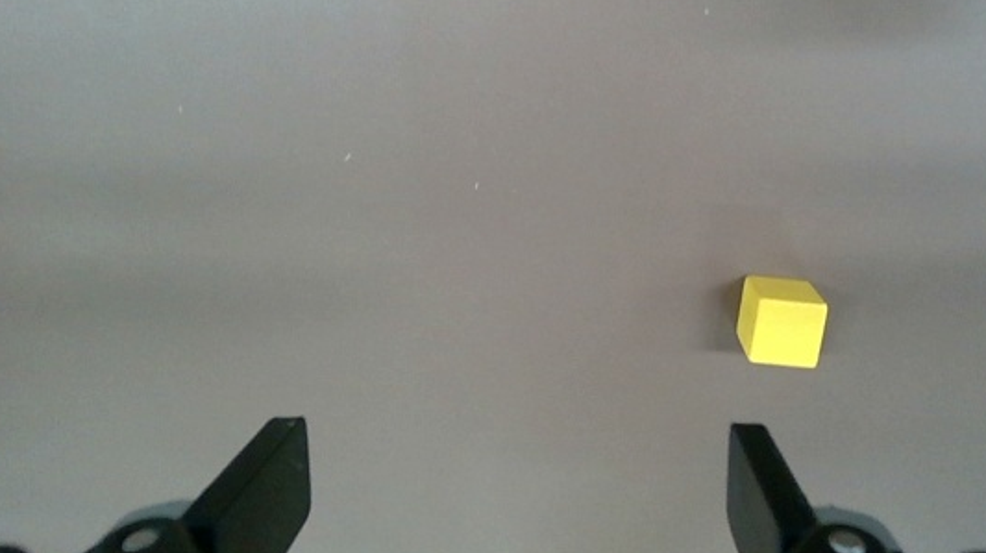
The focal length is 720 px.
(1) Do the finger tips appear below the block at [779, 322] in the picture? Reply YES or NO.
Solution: YES
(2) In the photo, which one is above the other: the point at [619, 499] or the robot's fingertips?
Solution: the robot's fingertips
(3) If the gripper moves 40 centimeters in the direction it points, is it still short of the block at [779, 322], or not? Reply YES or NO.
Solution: NO
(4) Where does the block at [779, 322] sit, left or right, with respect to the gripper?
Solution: right
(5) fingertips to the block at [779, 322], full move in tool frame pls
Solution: right by 16.1 centimeters, down by 8.1 centimeters, forward by 33.4 centimeters
